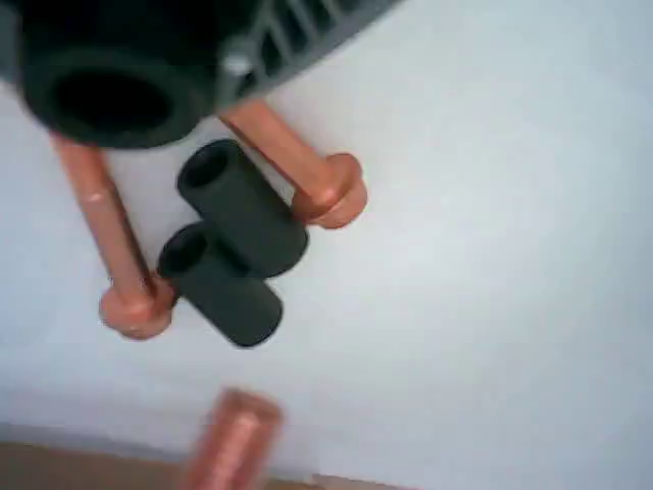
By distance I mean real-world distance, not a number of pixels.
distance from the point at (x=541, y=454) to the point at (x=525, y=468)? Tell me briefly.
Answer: roughly 0.8cm
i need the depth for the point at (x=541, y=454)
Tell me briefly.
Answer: Roughly 18.4cm.
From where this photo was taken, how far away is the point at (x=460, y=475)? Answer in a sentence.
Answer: I'd estimate 18.8cm.
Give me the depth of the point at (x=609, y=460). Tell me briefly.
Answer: Looks like 17.9cm.
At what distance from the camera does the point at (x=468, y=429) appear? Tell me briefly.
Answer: Depth: 19.3cm.
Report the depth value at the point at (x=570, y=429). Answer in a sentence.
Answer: It's roughly 18.6cm from the lens.
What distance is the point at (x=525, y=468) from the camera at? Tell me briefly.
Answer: About 18.4cm.
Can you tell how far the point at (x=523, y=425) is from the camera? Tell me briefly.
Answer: About 19.0cm.
